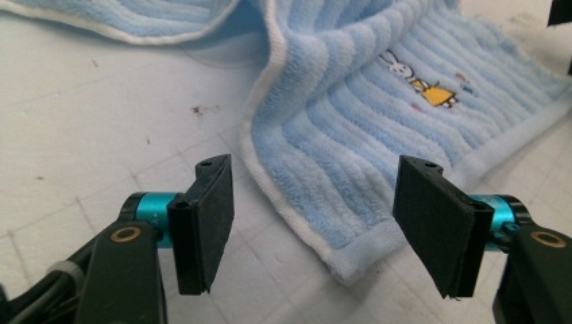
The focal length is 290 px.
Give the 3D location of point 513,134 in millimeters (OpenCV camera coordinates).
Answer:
(143, -17, 182)

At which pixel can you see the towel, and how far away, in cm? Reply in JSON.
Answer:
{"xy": [351, 122], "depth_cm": 15.7}

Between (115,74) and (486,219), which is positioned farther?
(115,74)

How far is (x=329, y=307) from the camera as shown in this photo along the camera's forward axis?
4.03 inches

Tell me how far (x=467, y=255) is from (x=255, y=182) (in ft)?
0.267

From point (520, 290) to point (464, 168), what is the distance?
4.17 inches

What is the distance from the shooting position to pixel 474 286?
6.8 centimetres

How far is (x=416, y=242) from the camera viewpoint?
85 mm

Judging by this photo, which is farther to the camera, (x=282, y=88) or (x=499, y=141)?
(x=499, y=141)

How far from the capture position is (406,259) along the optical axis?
11.9cm

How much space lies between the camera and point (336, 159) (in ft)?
0.463

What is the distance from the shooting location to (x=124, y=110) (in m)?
0.133

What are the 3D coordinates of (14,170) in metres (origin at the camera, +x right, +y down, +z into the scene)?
(-0.100, 0.003, 0.107)

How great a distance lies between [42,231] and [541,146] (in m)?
0.258

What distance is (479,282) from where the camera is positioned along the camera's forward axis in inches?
4.70

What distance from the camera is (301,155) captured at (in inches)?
5.44

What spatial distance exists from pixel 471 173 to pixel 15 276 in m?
0.191

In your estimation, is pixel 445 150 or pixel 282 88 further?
pixel 445 150
